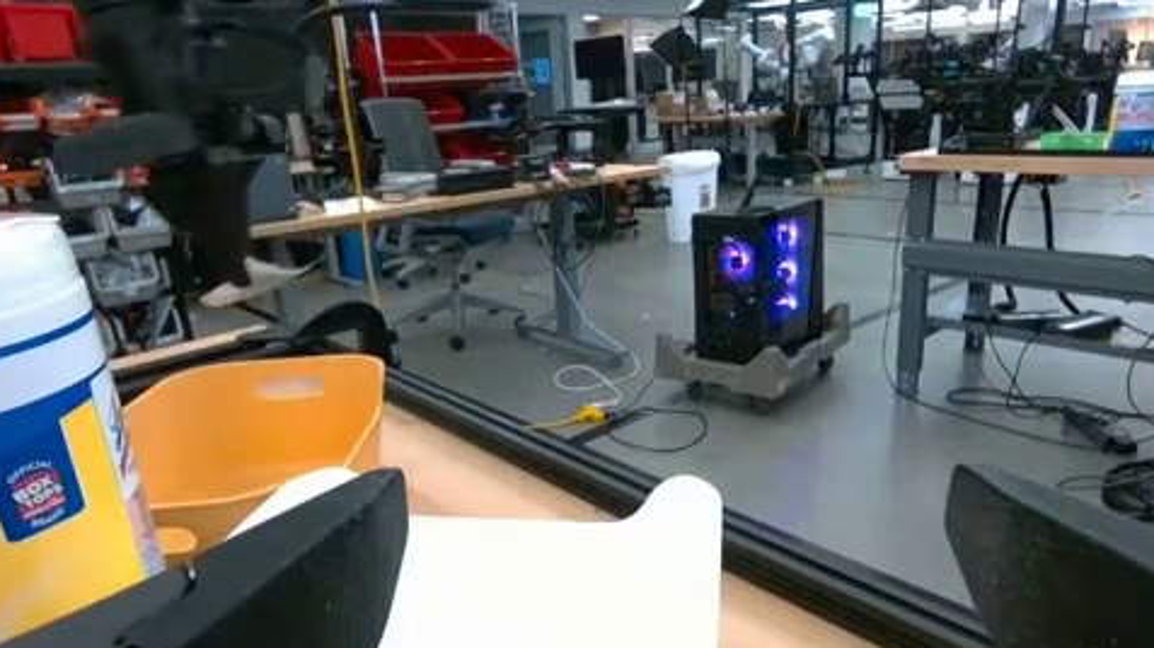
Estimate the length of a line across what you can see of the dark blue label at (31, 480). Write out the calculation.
Physical size ≈ 1.9 cm
Opposite edges: (20, 445), (47, 527)
Size in the image = √((47 - 20)² + (527 - 445)²) = 86 px
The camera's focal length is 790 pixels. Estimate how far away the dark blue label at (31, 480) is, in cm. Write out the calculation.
Distance = focal length × physical size / size in the image = 790 × 1.9 / 86 = 17.5 cm
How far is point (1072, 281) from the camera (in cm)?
200.5
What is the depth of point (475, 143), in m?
3.506
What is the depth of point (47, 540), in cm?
16.9
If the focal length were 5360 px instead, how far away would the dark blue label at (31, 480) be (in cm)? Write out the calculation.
Distance = focal length × physical size / size in the image = 5360 × 1.9 / 86 = 118.4 cm
